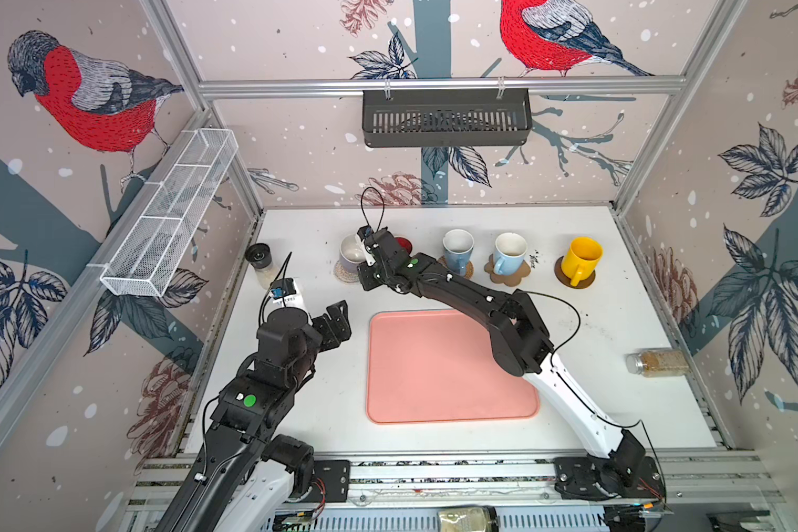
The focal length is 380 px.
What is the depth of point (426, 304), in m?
0.749
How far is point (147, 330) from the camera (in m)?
0.795
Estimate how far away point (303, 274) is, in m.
1.077
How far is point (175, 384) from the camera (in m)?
0.875
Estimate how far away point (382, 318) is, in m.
0.971
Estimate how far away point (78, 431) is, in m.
0.629
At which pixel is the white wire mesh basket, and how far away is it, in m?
(138, 268), 0.703 m
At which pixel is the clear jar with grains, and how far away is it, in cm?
(649, 362), 85.5 cm
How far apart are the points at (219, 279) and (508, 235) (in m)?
0.823
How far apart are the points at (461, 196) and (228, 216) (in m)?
0.719
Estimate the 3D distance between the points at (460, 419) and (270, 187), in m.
0.886
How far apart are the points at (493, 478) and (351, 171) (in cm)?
88.1
